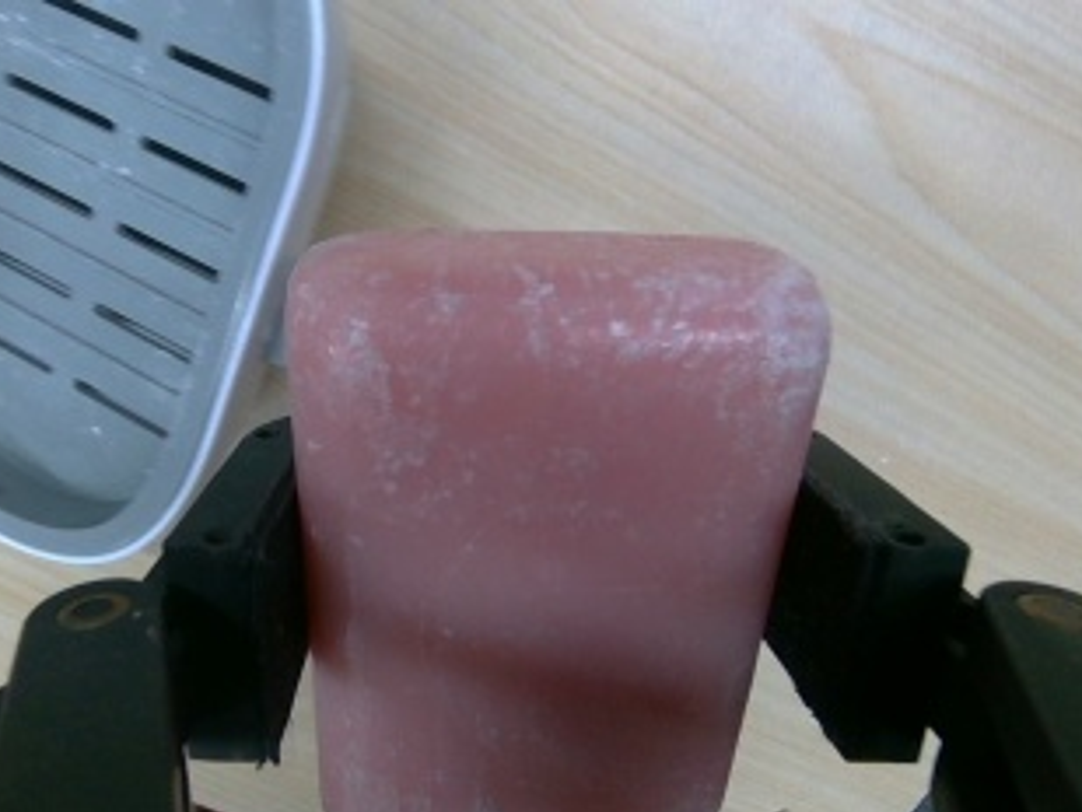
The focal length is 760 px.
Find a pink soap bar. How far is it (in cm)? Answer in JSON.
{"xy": [558, 383], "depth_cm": 6.9}
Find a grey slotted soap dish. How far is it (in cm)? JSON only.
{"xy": [99, 145], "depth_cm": 14.0}
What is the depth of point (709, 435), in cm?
7.1
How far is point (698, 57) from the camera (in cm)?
16.3
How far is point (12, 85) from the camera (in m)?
0.14
